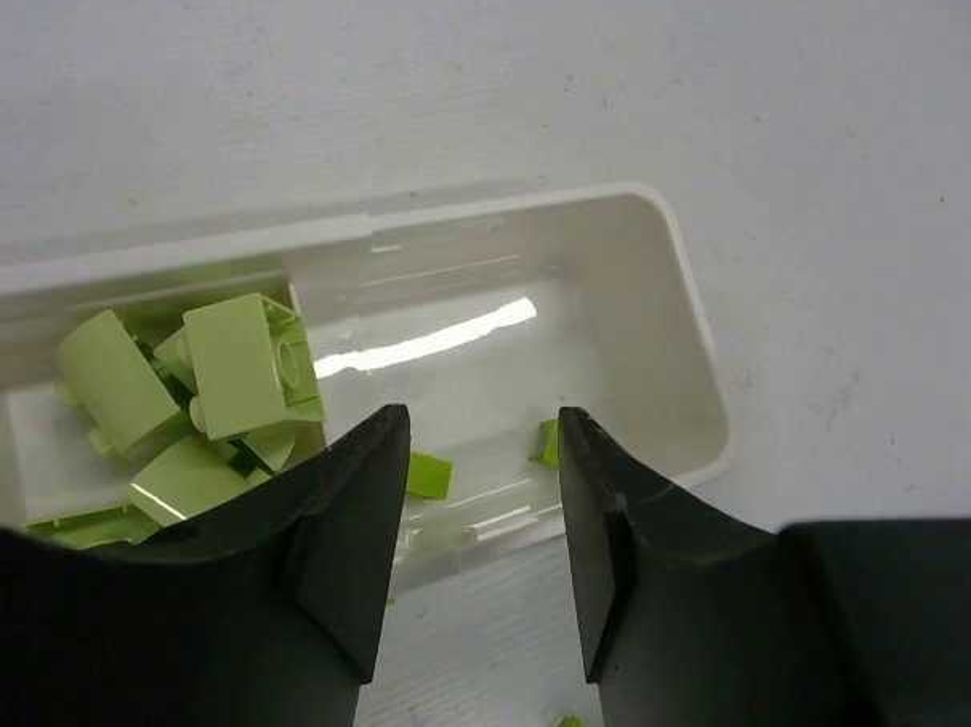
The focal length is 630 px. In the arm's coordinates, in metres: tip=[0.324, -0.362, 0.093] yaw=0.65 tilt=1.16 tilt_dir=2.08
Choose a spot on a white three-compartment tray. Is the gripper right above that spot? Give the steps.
White three-compartment tray: pixel (489, 314)
Spot straight below the gripper: (429, 450)
Gap right in the image: about 0.022 m
Gap up in the image: about 0.052 m
Image right, in the arm's axes = (cos(yaw), sin(yaw)) = (cos(0.65), sin(0.65)) = (0.796, 0.605)
Image up, in the arm's axes = (-sin(yaw), cos(yaw)) = (-0.605, 0.796)
Move = gap right * image right + gap up * image up = 0.022 * (0.796, 0.605) + 0.052 * (-0.605, 0.796) = (-0.014, 0.055) m
New position = tip + move = (0.324, -0.362) + (-0.014, 0.055) = (0.310, -0.307) m
Distance to move = sqrt((-0.014)^2 + 0.055^2) = 0.057 m
Lined up (within 0.02 m)? 0.057 >= 0.02, so no
